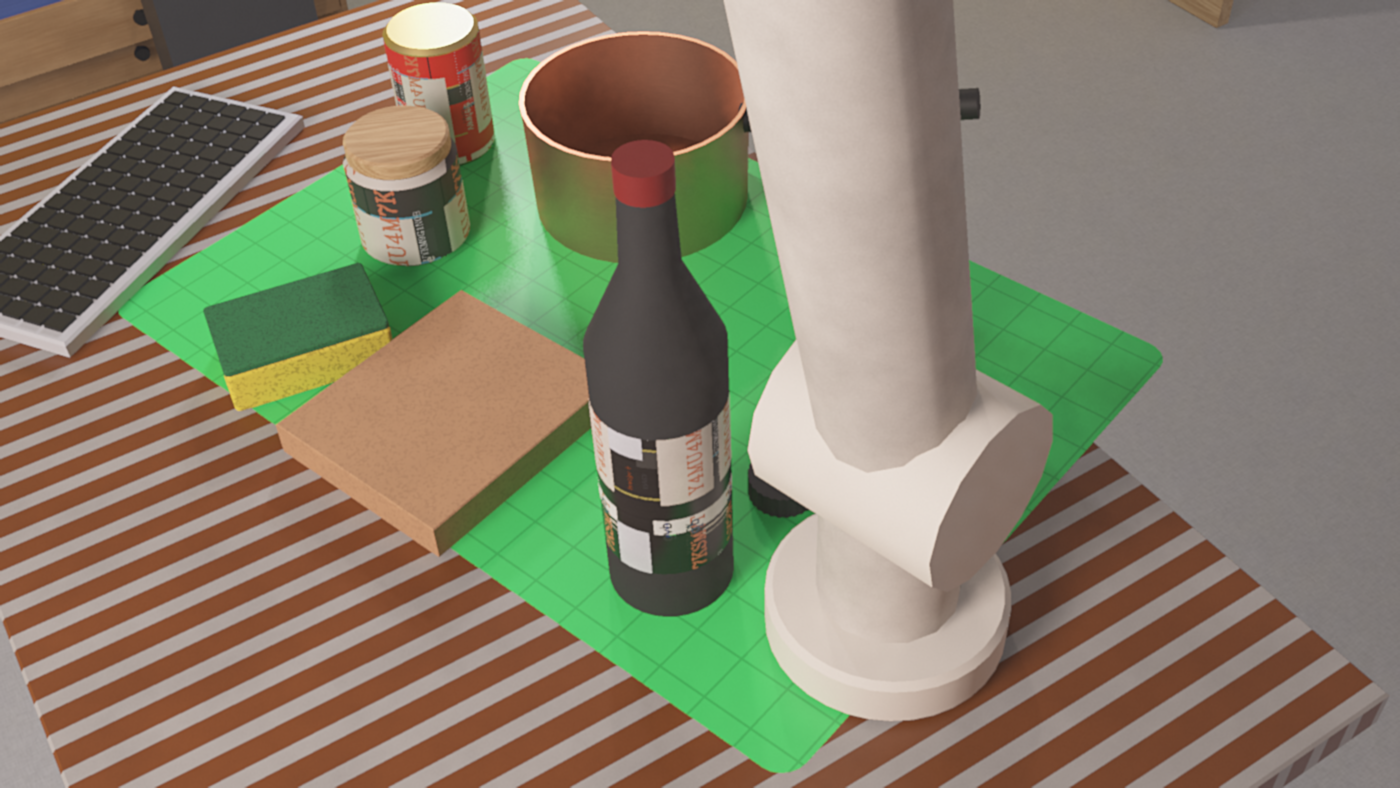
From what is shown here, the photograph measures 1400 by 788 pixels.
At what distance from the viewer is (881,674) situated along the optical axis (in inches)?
32.24

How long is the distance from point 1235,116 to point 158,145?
2091 millimetres

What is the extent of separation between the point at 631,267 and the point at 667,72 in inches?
19.58

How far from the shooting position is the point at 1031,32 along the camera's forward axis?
2972 mm

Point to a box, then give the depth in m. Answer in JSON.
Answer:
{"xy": [444, 420], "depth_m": 0.980}

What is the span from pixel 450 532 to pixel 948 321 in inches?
15.57

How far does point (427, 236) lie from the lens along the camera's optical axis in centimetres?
111.3

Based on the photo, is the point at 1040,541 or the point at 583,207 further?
the point at 583,207

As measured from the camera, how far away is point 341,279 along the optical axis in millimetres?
1066

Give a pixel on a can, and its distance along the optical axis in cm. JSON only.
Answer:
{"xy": [443, 72], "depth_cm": 115.8}

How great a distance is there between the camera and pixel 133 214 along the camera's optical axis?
3.835ft

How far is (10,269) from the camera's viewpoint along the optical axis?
3.677 feet

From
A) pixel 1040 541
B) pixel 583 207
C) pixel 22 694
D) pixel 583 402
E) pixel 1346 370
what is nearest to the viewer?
pixel 1040 541

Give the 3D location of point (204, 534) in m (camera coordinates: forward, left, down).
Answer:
(0.952, 0.311, 0.088)

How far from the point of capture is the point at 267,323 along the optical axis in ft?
3.395

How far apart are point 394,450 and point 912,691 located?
14.28 inches

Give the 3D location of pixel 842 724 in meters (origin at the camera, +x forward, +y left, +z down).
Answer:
(0.838, -0.079, 0.182)

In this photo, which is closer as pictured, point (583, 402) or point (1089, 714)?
point (1089, 714)

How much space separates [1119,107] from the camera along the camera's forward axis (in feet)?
9.122
